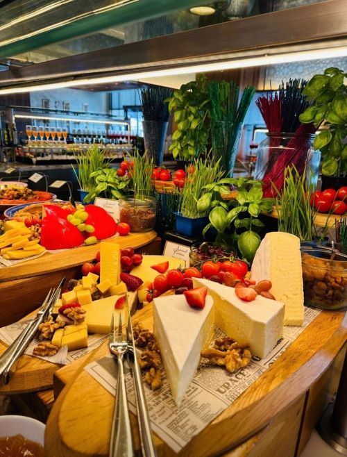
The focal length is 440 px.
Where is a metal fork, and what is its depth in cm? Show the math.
Position in the image: (121, 403)
Opposite edges: (120, 312), (121, 455)
Apparent span = sqrt((121 - 120)^2 + (455 - 312)^2) = 143 px
Actual span: about 14.5 cm
Distance from the camera = focal length * actual span / apparent span = 440 * 14.5 / 143 = 44.6 cm
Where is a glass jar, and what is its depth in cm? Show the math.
Position in the image: (285, 158)
Opposite edges: (254, 171), (319, 151)
Apparent span = sqrt((319 - 254)^2 + (171 - 151)^2) = 68 px
Actual span: about 14.6 cm
Distance from the camera = focal length * actual span / apparent span = 440 * 14.6 / 68 = 94.5 cm
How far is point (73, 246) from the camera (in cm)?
94.7
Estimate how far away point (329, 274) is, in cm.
66.9
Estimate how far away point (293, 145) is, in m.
0.917
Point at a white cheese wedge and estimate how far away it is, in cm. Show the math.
Position in the image: (181, 338)
Opposite edges: (178, 405), (182, 295)
Apparent span = sqrt((182 - 178)^2 + (405 - 295)^2) = 110 px
Actual span: about 13.2 cm
Distance from the camera = focal length * actual span / apparent span = 440 * 13.2 / 110 = 52.8 cm
